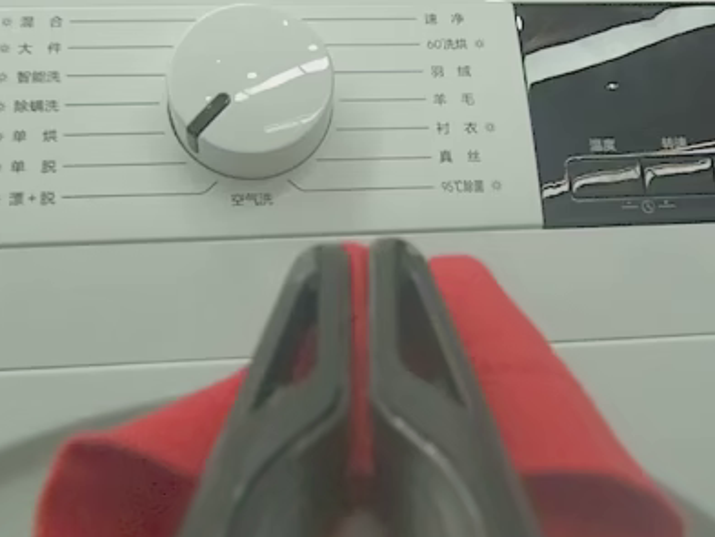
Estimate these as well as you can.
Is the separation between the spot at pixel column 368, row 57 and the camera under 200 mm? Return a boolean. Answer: False
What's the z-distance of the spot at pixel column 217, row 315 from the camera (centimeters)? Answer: 28.6 cm from the camera.
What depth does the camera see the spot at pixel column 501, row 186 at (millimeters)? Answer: It's roughly 300 mm from the lens.
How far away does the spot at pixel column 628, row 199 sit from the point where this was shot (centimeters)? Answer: The depth is 30.4 cm.
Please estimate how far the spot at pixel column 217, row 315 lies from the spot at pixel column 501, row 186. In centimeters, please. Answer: 10.3 cm or so.
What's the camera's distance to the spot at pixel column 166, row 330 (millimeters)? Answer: 284 mm, roughly.
